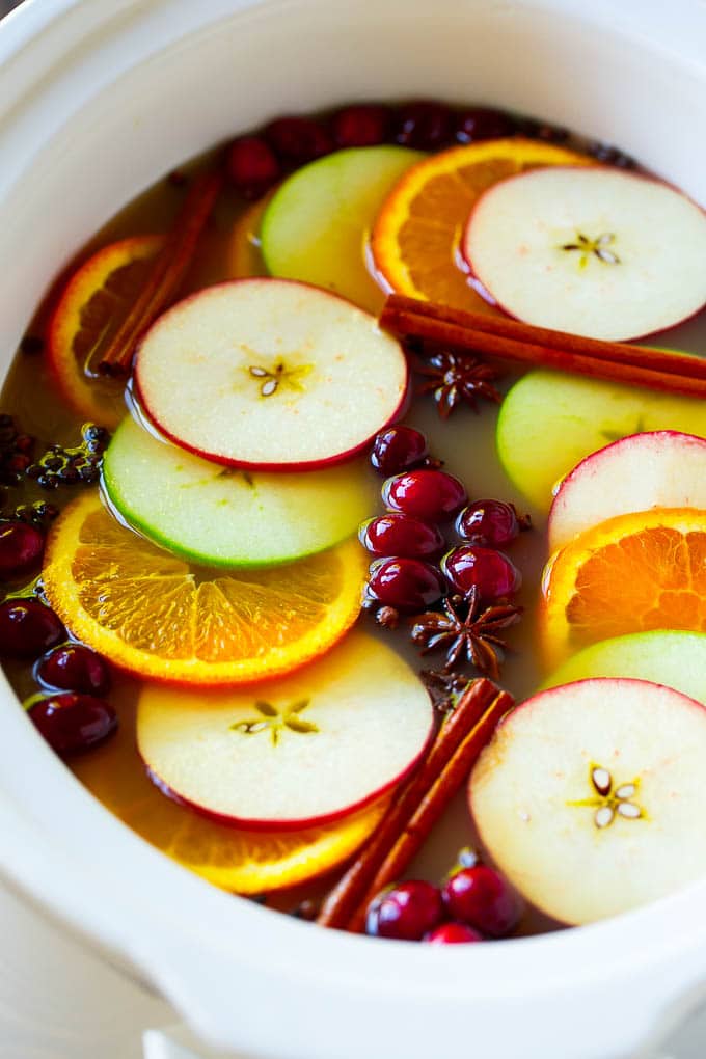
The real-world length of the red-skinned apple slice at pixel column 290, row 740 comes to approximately 2.6 inches.
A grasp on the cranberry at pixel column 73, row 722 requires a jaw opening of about 0.5 inches.
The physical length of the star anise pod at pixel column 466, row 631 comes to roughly 1.0 inches.
